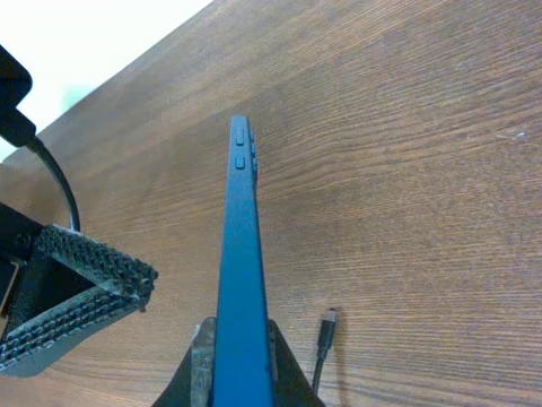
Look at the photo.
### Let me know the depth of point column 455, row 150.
around 0.232 m

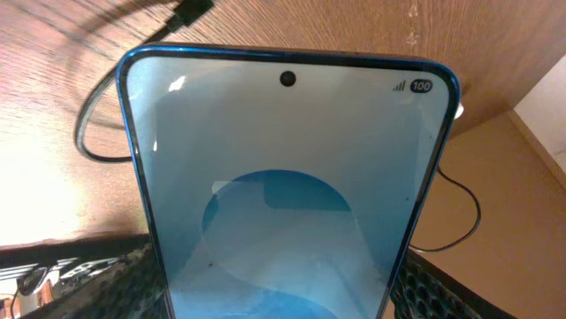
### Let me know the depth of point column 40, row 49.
around 0.137 m

